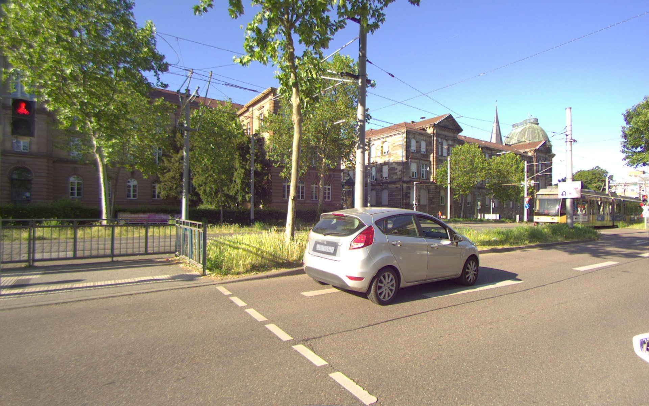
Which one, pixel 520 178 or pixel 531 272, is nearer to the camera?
pixel 531 272

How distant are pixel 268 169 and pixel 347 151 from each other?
11.8 meters

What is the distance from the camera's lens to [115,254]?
863 centimetres

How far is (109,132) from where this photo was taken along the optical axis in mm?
15387

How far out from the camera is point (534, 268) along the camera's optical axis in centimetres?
858

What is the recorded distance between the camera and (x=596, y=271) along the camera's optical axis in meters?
8.24

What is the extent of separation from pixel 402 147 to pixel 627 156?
31096 millimetres

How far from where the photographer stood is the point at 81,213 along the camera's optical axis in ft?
77.3

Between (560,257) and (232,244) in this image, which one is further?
(560,257)

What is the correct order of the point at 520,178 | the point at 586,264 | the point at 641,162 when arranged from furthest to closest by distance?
the point at 520,178
the point at 641,162
the point at 586,264

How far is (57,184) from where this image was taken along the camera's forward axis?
4151 centimetres

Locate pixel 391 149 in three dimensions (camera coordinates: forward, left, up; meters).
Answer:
(61.09, -11.92, 9.82)

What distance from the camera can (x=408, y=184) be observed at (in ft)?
194

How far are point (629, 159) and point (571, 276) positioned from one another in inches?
1494

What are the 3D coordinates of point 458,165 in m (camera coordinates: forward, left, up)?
(56.05, -22.08, 6.43)

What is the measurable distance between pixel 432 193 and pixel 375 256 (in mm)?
59578

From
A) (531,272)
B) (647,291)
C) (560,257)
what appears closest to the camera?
(647,291)

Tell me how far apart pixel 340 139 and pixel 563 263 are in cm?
2607

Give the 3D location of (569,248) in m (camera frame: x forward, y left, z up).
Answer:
(12.80, -9.32, -1.60)

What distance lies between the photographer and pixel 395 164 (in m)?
60.4

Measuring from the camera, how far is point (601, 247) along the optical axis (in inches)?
532

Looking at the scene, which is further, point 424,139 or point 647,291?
point 424,139

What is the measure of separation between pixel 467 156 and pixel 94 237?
170 ft
